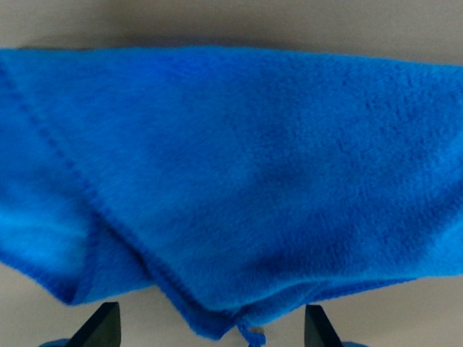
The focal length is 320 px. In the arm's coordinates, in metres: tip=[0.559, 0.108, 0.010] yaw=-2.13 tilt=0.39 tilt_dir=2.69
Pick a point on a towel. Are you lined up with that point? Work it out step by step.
Towel: at (242, 171)
Spot straight below the gripper: (215, 310)
Error right in the picture ~ 0.014 m
Error up in the picture ~ 0.080 m
Picture right, in the arm's axes = (cos(yaw), sin(yaw)) = (cos(-2.13), sin(-2.13)) = (-0.531, -0.848)
Picture up, in the arm's axes = (-sin(yaw), cos(yaw)) = (0.848, -0.531)
Move = error right * picture right + error up * picture up = 0.014 * (-0.531, -0.848) + 0.080 * (0.848, -0.531) = (0.060, -0.054) m
New position = tip + move = (0.559, 0.108) + (0.060, -0.054) = (0.619, 0.054) m
Length of the move = sqrt(0.060**2 + (-0.054)**2) = 0.081 m
Lined up (within 0.02 m)? 0.081 >= 0.02, so no
